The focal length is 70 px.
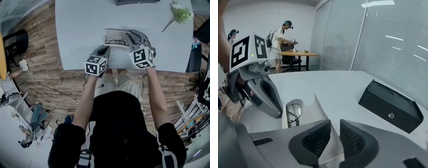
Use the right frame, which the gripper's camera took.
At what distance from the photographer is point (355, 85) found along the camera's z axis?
14.78 inches

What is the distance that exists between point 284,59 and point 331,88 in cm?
234.3

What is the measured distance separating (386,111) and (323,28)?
2.229 meters

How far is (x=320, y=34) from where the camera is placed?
71.22 inches

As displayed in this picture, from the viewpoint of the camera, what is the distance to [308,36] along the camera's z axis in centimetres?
244.6

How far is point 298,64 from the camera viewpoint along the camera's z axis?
2.144 metres

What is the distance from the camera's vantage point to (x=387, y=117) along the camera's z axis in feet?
0.498

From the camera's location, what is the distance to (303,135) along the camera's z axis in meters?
0.066

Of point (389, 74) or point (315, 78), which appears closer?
point (315, 78)

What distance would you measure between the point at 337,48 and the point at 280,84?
129.7cm

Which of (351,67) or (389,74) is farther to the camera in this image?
(351,67)

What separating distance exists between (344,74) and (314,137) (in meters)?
0.531

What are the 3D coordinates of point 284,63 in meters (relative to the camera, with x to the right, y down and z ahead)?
(-1.332, -0.681, 2.161)

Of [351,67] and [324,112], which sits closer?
[324,112]

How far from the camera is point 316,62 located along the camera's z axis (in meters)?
2.299

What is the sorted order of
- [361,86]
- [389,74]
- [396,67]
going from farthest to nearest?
[389,74] > [396,67] > [361,86]

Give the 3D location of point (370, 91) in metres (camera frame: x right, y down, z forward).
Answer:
(0.160, 0.024, 0.191)

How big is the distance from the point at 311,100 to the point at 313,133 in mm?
176

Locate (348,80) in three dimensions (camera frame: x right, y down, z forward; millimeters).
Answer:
(173, -27, 443)

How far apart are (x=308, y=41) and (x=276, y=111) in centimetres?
305.2

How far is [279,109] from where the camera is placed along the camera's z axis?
0.153 m

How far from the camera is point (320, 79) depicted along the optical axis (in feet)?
1.318

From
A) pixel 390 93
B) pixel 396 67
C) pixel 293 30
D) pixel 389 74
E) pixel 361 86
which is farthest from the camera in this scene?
pixel 293 30
